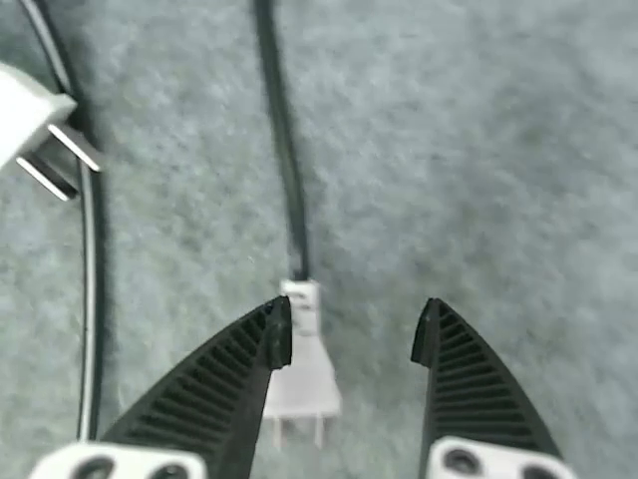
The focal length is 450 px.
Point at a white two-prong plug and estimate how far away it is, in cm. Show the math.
Position in the image: (302, 389)
Edge pixels: (302, 281), (302, 418)
Apparent span = 418 − 281 = 137 px
Actual span ≈ 4.5 cm
Distance = focal length × actual span / apparent span = 450 × 4.5 / 137 = 14.8 cm
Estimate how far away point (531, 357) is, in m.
0.162
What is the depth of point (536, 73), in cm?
15.2
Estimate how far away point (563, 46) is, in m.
0.152
